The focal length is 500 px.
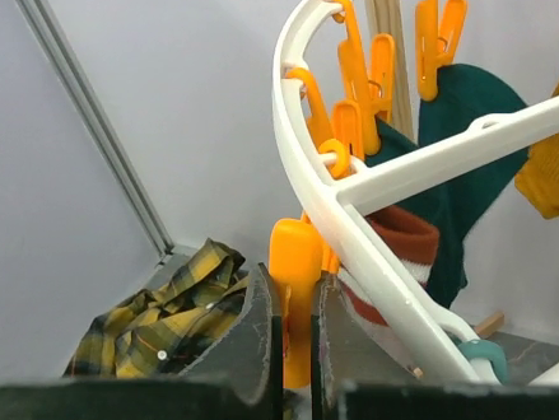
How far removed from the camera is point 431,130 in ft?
0.910

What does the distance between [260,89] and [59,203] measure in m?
0.435

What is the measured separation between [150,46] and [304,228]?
0.679m

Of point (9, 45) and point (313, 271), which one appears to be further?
point (9, 45)

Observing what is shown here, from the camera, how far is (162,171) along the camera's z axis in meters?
0.929

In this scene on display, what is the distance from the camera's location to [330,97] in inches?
24.88

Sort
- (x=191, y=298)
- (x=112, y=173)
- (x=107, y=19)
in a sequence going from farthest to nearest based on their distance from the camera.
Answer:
1. (x=112, y=173)
2. (x=191, y=298)
3. (x=107, y=19)

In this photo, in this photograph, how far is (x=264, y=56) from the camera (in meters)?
0.642

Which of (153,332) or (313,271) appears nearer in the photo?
(313,271)

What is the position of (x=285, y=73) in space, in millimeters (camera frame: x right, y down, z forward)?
(3, -50, 183)

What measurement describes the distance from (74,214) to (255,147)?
37.5 cm

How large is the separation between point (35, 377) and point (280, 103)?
903 mm

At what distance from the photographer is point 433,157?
15.8cm

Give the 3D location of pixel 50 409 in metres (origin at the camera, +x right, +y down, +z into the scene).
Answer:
(-0.015, 0.013, 0.034)

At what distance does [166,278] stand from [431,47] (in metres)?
0.833

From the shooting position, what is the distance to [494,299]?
693 millimetres

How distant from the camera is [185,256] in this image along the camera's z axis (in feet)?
3.430

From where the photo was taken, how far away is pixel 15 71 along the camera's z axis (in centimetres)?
79.1

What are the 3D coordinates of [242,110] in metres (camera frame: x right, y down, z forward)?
(-0.052, -0.144, 0.724)

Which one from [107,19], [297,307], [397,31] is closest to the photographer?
[297,307]

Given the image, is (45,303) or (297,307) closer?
(297,307)

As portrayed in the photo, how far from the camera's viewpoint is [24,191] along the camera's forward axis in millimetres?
828

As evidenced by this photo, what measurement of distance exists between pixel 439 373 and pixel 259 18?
0.566m
